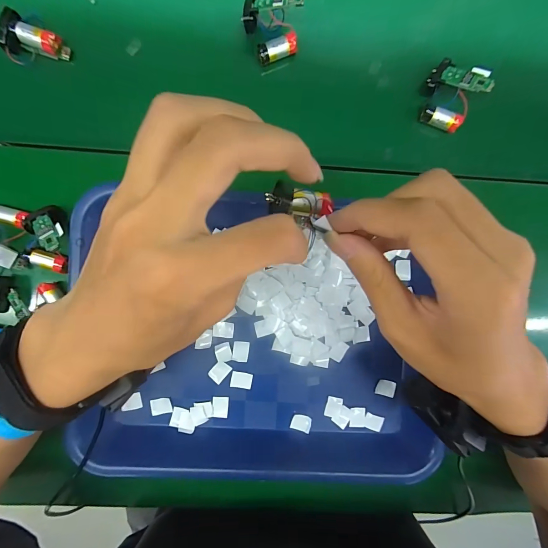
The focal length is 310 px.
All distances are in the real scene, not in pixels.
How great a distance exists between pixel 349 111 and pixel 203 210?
260 mm

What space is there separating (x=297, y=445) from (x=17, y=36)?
455 millimetres

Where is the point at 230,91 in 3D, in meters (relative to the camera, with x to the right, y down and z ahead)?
(-0.043, -0.176, 0.305)

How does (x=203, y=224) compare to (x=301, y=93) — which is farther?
(x=301, y=93)

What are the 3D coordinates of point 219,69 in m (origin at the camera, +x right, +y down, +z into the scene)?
(-0.053, -0.193, 0.299)

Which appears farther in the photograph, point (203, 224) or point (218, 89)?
point (218, 89)

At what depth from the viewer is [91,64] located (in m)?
0.292

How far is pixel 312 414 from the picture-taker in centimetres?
29.6

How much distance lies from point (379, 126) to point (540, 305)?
248 mm

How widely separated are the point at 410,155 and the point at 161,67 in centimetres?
25.5

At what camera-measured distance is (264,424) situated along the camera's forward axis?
29.7cm

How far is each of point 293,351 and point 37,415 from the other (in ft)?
0.647

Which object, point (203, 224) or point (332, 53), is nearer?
point (203, 224)

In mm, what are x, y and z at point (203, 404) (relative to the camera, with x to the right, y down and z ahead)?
(-68, 128, 290)

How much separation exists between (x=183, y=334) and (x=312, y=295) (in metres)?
0.172

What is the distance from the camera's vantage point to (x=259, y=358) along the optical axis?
29.4cm

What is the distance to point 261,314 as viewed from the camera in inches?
11.57

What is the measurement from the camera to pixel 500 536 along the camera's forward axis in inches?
15.43

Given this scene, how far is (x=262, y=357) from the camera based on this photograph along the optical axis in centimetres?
29.4

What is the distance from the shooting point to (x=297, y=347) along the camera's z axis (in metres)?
0.292

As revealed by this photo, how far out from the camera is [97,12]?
0.290 meters
